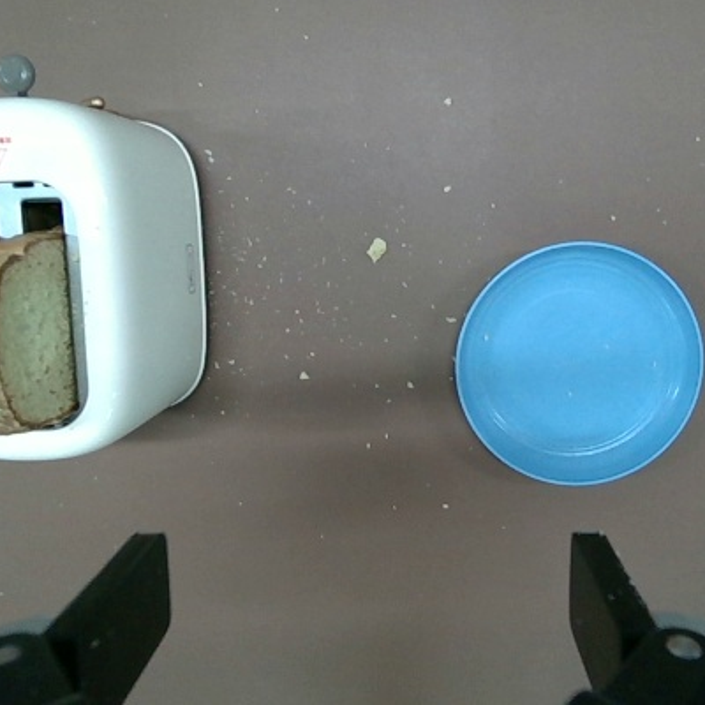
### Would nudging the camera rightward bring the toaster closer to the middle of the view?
no

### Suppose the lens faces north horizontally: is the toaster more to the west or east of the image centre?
west

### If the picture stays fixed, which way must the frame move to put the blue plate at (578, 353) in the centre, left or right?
right

